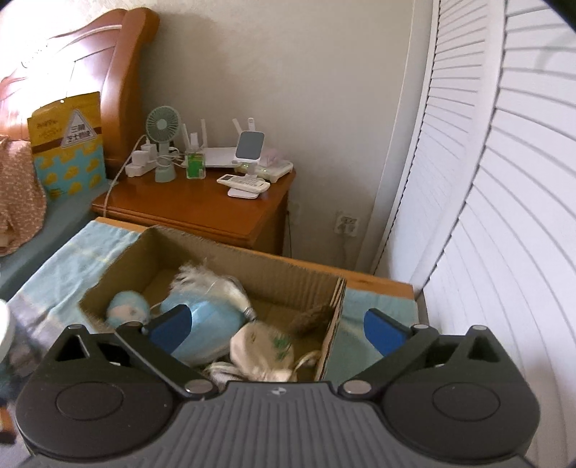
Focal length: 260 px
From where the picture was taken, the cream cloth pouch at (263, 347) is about 0.209 meters away.
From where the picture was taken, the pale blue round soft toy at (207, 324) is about 0.212 meters away.
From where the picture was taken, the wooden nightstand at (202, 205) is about 0.595 meters away.
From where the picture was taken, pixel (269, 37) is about 0.618 meters away.
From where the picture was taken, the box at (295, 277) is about 0.265 meters away.
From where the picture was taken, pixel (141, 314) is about 0.229 meters away.
